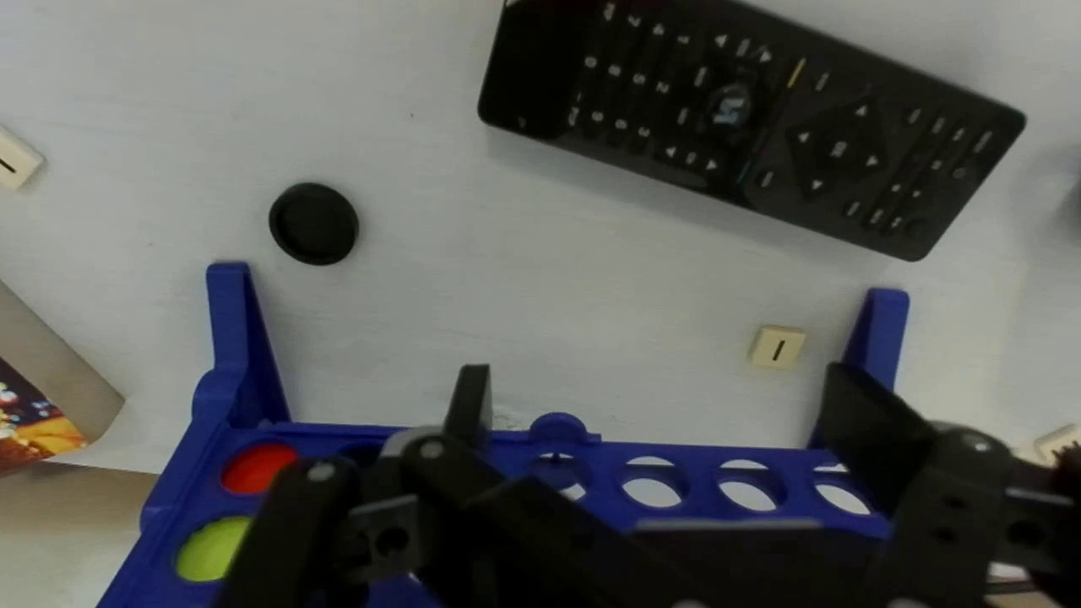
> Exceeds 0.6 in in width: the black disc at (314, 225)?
yes
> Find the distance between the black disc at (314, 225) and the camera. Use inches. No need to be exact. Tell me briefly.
About 9 in.
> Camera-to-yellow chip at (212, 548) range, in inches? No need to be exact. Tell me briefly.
Estimated at 8 in.
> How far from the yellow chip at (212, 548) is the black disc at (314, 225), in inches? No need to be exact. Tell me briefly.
5 in
